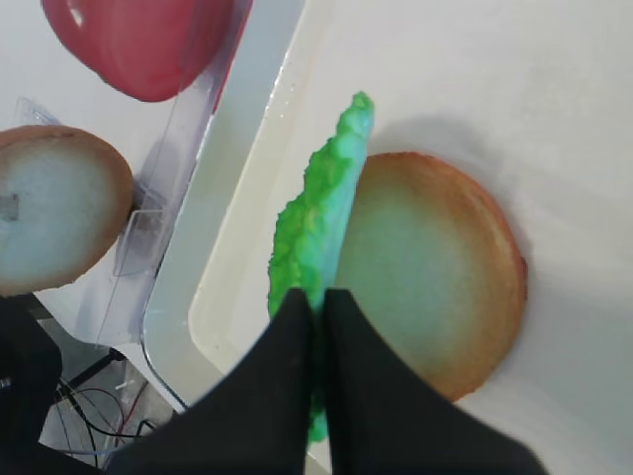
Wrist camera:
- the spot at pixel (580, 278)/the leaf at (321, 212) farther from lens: the spot at pixel (580, 278)
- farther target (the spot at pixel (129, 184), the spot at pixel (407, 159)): the spot at pixel (129, 184)
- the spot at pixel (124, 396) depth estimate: 146.0 centimetres
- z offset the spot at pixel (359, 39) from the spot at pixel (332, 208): 9.2 centimetres
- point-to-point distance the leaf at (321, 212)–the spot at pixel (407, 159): 7.7 centimetres
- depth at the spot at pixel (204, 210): 25.7 centimetres
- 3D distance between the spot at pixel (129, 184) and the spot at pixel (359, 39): 15.6 centimetres
